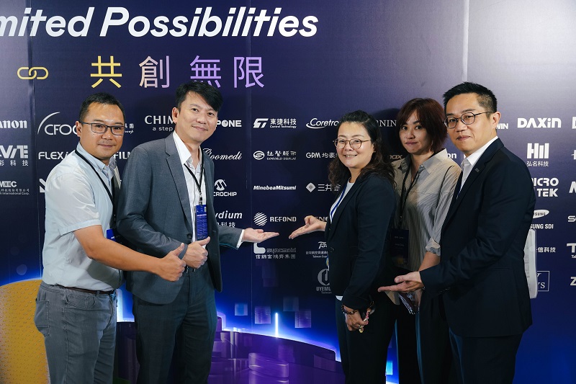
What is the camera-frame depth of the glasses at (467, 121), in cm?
214.0
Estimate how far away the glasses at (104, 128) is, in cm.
225.0
